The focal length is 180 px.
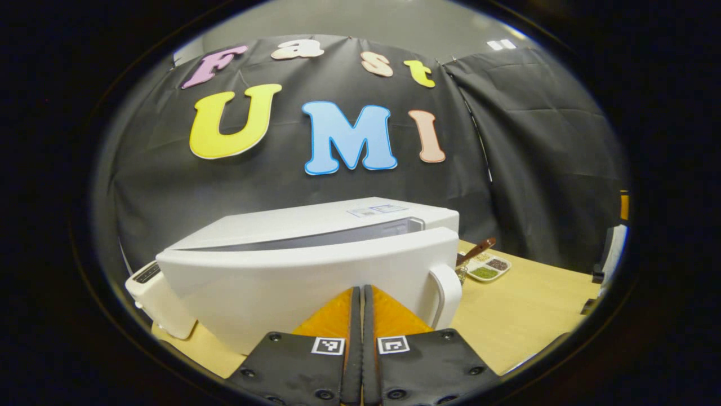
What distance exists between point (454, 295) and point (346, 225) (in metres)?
0.156

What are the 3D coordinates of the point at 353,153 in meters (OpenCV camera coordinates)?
(-0.022, -0.218, 0.633)

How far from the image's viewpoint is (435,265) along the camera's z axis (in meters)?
0.156

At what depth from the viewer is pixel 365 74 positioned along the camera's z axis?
63.7cm

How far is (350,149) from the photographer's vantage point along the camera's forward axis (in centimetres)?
62.8

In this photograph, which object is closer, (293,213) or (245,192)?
(293,213)

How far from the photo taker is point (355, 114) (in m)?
0.628

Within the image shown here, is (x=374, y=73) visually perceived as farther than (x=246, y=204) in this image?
Yes

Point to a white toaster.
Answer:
[149, 293]

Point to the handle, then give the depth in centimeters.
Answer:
(449,287), 13.3 centimeters

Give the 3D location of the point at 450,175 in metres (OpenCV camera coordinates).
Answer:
(0.473, -0.183, 0.840)

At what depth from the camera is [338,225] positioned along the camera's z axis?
22.8cm

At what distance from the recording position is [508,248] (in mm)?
796

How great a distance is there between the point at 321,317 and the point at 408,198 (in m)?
0.689

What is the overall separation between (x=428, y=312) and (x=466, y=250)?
0.580 m

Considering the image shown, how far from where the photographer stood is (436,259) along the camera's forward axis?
15.6 centimetres

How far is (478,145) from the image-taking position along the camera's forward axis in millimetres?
901

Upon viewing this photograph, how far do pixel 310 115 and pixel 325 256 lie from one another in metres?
0.603

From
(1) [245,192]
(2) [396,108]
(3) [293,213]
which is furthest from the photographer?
(2) [396,108]

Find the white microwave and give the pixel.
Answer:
(338, 220)
